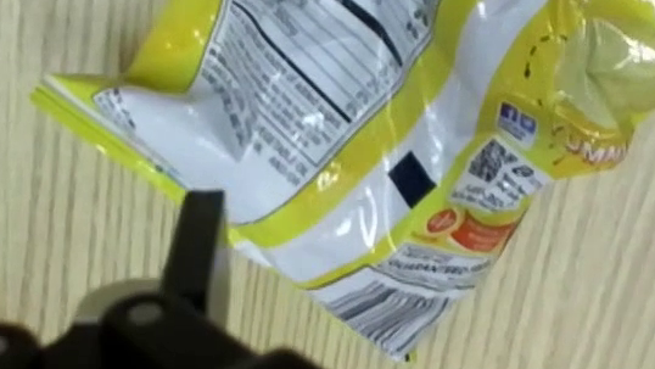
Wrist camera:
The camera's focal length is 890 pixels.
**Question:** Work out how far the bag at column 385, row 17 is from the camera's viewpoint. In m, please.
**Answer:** roughly 0.196 m

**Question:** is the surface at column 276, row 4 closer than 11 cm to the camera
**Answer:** no

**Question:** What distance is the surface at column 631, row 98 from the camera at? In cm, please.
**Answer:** roughly 21.0 cm

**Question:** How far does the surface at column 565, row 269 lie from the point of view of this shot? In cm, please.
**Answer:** roughly 26.9 cm

